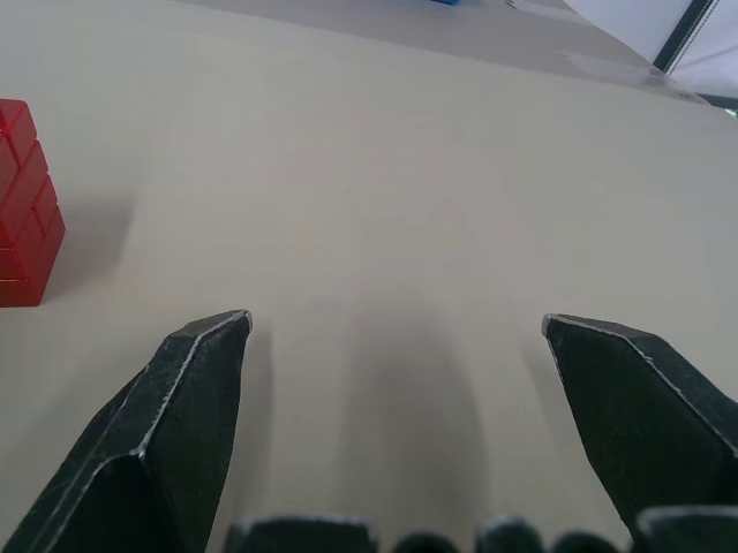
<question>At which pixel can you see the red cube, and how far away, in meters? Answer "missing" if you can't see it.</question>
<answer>column 22, row 206, 0.109 metres</answer>
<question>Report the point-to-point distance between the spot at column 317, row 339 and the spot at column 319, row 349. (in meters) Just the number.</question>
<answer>0.003</answer>
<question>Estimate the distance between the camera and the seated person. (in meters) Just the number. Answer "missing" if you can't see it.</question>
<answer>missing</answer>
